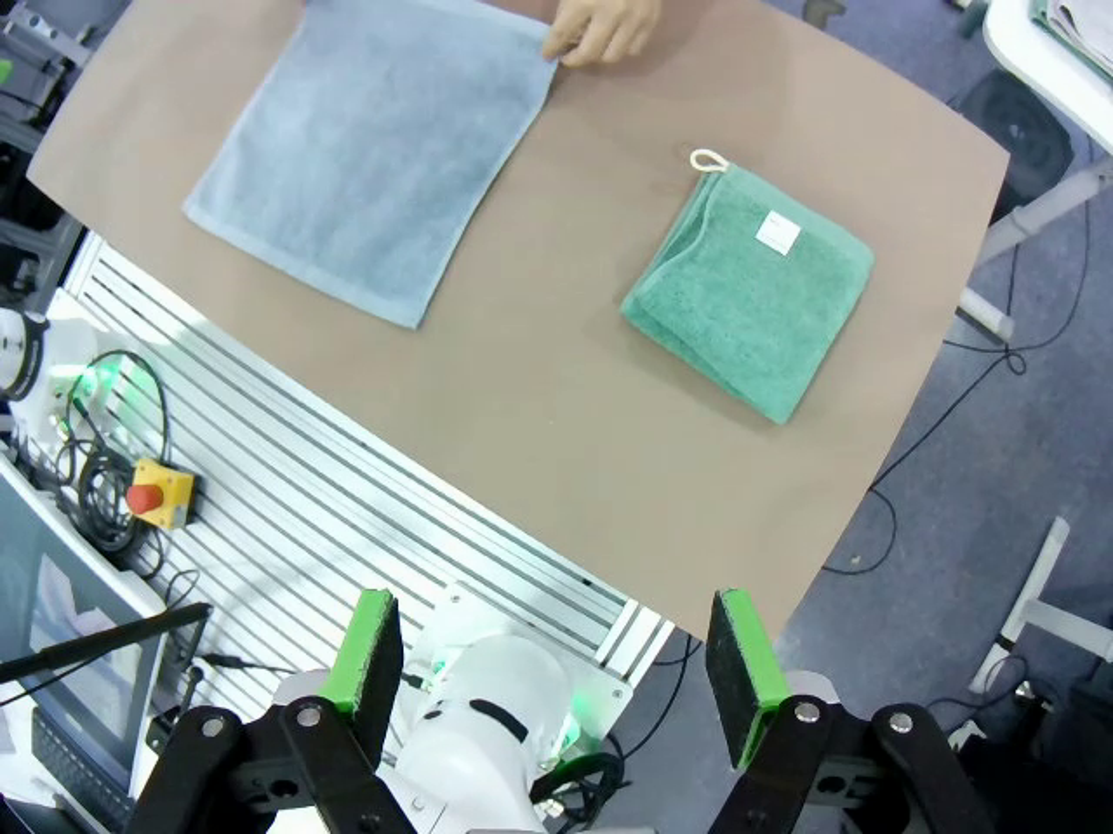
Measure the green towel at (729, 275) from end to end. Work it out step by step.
True size ≈ 16.7 cm
Edge pixels: (668, 237), (832, 340)
Apparent size = √((832 - 668)² + (340 - 237)²) = 194 px
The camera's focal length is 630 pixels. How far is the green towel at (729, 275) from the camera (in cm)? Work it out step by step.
Depth = focal length · true size / apparent size = 630 · 16.7 / 194 = 54.2 cm
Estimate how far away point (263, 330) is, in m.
0.59
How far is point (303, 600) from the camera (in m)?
0.72
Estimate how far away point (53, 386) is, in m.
0.69
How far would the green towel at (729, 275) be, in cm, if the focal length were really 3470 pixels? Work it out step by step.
Depth = focal length · true size / apparent size = 3470 · 16.7 / 194 = 298.7 cm
